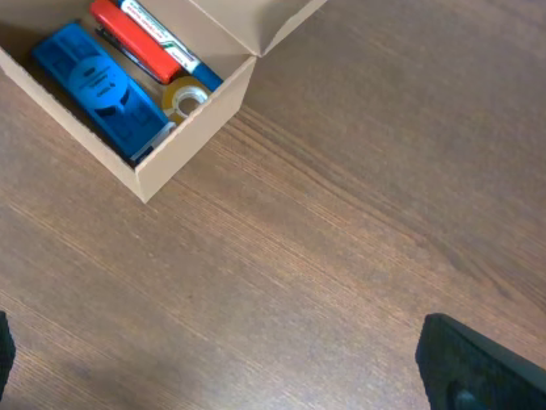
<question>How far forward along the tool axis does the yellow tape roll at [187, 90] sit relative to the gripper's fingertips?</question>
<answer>Something like 0.34 m.</answer>
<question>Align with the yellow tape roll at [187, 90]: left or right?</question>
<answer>For the yellow tape roll at [187, 90], it's left.</answer>
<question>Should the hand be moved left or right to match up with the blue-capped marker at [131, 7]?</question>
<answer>Pretty sure it's left.</answer>
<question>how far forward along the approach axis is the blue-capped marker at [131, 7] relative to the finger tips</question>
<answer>About 0.36 m along the axis.</answer>
